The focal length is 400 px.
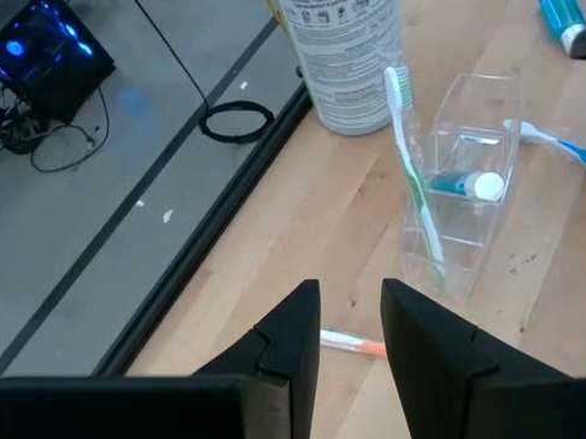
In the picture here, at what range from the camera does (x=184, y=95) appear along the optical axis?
1991mm

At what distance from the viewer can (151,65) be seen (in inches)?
87.29

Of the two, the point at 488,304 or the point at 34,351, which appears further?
the point at 34,351

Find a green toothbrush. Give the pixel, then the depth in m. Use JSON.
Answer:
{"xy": [413, 171], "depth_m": 0.287}

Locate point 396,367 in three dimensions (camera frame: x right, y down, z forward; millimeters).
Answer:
(24, 35, 91)

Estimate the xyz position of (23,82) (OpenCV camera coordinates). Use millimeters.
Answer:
(-1322, -676, 1996)

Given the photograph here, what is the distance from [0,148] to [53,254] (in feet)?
3.184

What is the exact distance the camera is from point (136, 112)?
2043 mm

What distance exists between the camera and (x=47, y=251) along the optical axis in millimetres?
1753

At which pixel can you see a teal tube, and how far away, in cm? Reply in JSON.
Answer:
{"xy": [462, 184], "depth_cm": 31.2}

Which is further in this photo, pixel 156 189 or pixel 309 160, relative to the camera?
pixel 156 189

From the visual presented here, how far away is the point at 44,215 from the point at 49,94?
0.671m

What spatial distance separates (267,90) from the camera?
1.821m

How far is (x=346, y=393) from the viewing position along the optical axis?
0.322 meters

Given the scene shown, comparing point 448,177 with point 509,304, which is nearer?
point 509,304

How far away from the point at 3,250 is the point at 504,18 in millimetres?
2133

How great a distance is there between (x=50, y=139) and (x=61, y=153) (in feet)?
0.526

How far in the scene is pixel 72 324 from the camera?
1.521m

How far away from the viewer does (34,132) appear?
2.185 meters
